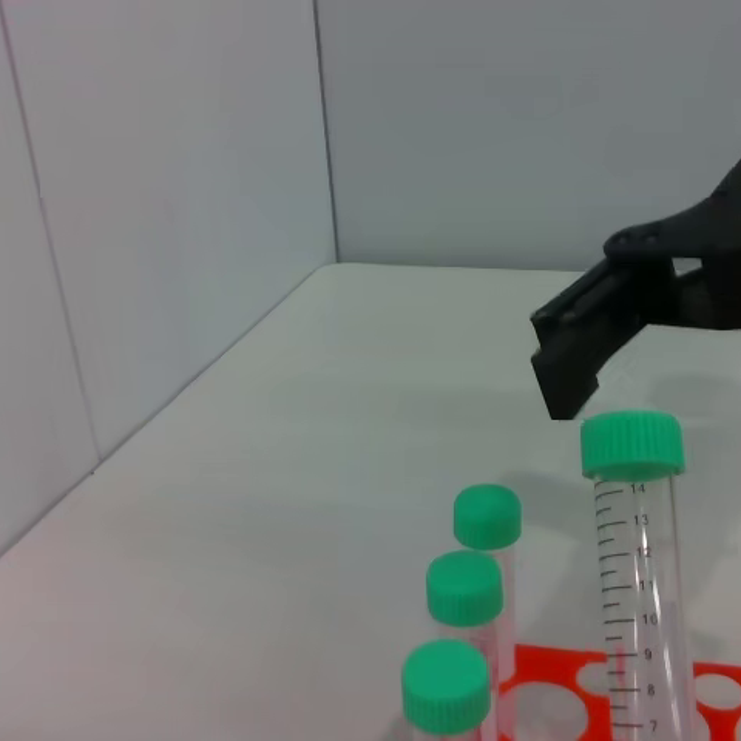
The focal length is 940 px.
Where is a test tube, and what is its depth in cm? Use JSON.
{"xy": [445, 675], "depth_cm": 21.7}
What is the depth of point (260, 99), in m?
0.68
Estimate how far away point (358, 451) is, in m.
0.54
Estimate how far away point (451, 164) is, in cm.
79.3
